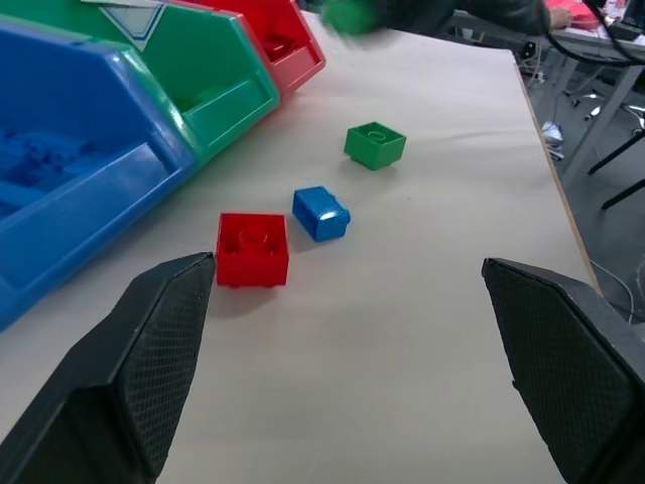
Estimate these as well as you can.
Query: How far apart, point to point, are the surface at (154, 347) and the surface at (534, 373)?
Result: 7.2 cm
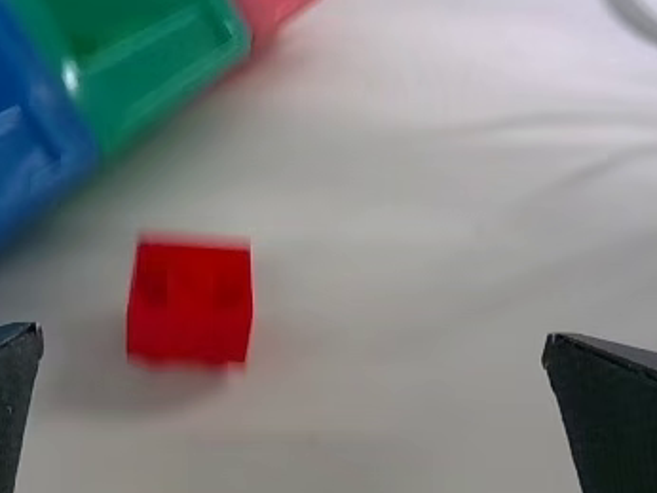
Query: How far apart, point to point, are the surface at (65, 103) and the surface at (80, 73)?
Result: 1.7 cm
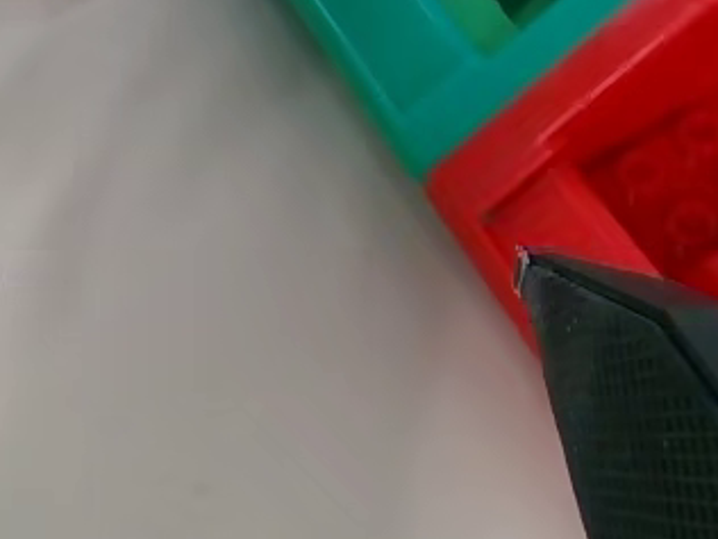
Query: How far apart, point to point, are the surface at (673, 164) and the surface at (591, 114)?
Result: 2.8 cm
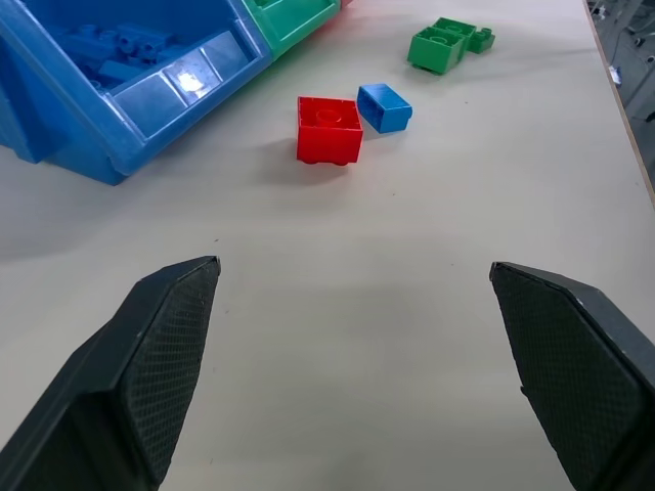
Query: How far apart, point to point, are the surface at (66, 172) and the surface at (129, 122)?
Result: 6.1 cm
